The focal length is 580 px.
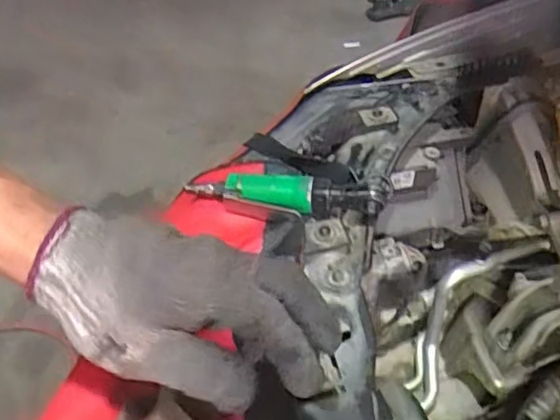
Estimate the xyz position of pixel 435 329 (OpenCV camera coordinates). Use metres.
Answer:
(0.205, 0.155, 0.765)

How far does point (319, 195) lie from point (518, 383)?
0.37 m

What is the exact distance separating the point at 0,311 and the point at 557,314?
1425 mm

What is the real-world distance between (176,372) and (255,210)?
27.5 cm

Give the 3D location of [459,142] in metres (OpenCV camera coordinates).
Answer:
(0.218, -0.082, 0.686)

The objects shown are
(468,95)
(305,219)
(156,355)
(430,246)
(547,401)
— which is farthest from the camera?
(430,246)

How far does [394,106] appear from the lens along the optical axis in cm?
65.7

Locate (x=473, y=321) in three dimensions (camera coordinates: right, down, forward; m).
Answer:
(0.263, 0.150, 0.786)

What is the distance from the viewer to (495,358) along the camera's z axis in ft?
2.35

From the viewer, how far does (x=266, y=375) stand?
0.46m

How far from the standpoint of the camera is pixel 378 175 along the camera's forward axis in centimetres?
58.6

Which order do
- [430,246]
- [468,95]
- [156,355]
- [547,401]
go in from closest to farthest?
[156,355] < [547,401] < [468,95] < [430,246]

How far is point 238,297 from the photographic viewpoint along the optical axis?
0.32 m

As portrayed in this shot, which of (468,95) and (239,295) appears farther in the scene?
(468,95)

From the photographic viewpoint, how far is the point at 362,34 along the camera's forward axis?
9.082 feet

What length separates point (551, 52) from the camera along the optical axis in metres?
0.73

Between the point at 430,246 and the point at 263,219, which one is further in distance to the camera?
the point at 430,246

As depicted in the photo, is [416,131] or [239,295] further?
[416,131]

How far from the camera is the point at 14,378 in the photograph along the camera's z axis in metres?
1.47

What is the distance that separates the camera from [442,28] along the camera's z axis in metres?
0.72

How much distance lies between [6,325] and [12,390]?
213mm

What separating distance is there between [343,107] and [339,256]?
221 mm

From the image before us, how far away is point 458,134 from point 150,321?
49.5 centimetres
